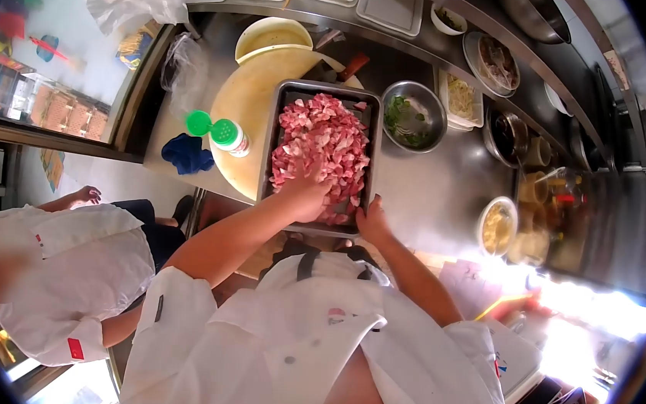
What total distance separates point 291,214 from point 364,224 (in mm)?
213

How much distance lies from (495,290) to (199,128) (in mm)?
2809

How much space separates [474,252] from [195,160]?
1104mm

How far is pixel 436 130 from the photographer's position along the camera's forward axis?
2.190 feet

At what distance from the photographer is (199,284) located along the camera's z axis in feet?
1.01

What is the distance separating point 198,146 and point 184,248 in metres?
0.43

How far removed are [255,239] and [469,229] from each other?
0.79 m

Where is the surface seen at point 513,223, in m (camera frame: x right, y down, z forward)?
(0.757, 0.102, 0.707)

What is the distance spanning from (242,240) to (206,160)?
1.298 feet

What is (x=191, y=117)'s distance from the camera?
407 millimetres

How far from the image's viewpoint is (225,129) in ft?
1.45

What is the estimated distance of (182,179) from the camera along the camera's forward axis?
68.1cm

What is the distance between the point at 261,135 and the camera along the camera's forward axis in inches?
24.28

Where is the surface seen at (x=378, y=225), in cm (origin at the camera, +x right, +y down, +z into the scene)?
(13.4, 5.7, 55.5)

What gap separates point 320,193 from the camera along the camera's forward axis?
490 millimetres

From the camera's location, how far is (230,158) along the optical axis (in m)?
0.61

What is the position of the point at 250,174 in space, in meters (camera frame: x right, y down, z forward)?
(-0.200, -0.074, 0.623)

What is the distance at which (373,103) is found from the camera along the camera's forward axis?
600 mm
